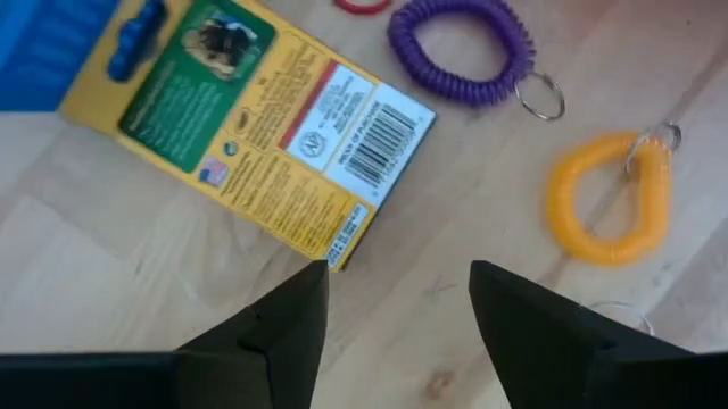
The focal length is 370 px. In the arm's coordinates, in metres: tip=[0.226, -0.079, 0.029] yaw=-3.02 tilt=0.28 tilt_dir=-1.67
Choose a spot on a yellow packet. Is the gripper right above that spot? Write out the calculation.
Yellow packet: at (253, 134)
Where the gripper would land: (386, 247)
Offset right in the image: about -0.049 m
Offset up in the image: about 0.044 m
Image right, in the arm's axes = (cos(yaw), sin(yaw)) = (cos(-3.02), sin(-3.02)) = (-0.993, -0.121)
Image up, in the arm's axes = (-sin(yaw), cos(yaw)) = (0.121, -0.993)
Move = offset right * image right + offset up * image up = -0.049 * (-0.993, -0.121) + 0.044 * (0.121, -0.993) = (0.054, -0.038) m
New position = tip + move = (0.226, -0.079) + (0.054, -0.038) = (0.280, -0.117) m
Length of the move = sqrt(0.054^2 + (-0.038)^2) = 0.066 m
Lined up (within 0.02 m)? 0.066 >= 0.02, so no
